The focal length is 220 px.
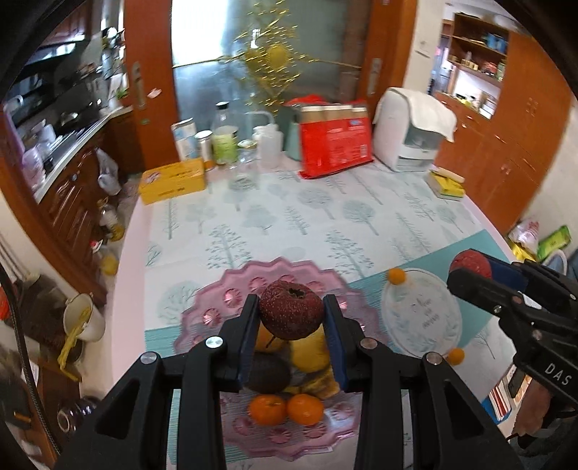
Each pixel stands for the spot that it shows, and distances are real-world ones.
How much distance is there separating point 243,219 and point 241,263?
11.7 cm

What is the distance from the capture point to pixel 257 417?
0.656 ft

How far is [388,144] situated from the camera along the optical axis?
2.113ft

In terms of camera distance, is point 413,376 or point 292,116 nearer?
point 413,376

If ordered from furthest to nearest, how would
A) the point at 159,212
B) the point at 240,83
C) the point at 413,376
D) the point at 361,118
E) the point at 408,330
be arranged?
the point at 361,118 > the point at 240,83 > the point at 159,212 > the point at 408,330 > the point at 413,376

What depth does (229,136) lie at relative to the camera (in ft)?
1.735

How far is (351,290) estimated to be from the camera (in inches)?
12.16

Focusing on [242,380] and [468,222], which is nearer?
[242,380]

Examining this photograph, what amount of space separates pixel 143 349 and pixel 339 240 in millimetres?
431

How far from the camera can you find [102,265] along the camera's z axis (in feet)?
3.350

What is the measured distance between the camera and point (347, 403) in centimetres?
22.4

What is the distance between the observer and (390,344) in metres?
0.318

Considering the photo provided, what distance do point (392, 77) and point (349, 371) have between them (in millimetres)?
887

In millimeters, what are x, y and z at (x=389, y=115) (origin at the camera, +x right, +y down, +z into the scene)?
(337, -427, 588)

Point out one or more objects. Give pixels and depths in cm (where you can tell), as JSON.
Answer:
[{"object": "pink glass plate", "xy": [231, 289]}, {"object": "dark fruit", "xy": [269, 374], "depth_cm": 23.9}, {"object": "gold ornament", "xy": [269, 58], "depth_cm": 47.6}, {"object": "white plate", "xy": [421, 318], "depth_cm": 35.0}]

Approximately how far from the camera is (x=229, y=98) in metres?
0.555

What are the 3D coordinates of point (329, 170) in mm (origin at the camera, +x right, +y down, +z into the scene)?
(117, -209, 594)

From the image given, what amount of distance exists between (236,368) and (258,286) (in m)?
0.261
